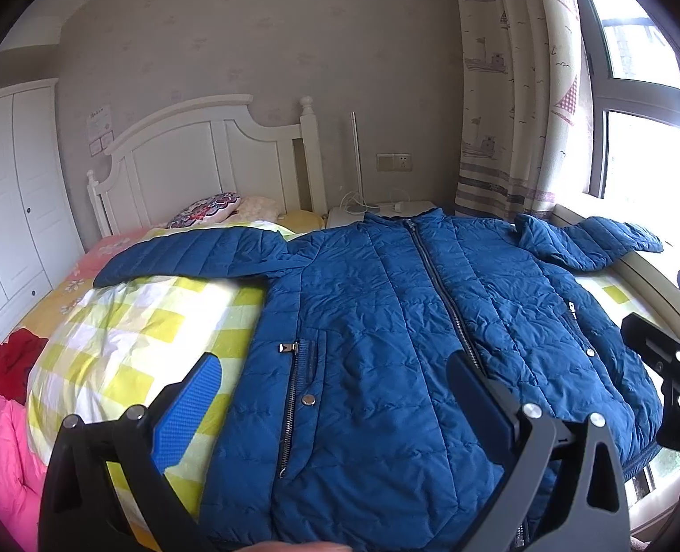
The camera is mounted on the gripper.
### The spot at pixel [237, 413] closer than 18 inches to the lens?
yes

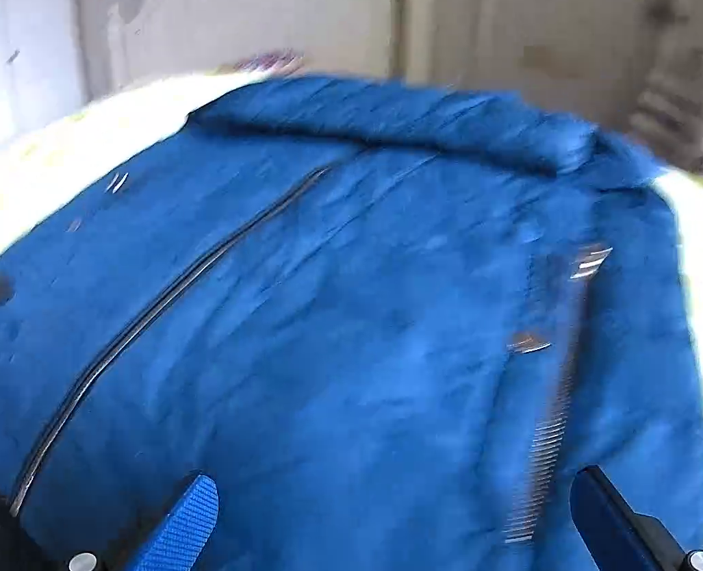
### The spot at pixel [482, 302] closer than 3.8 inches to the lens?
no

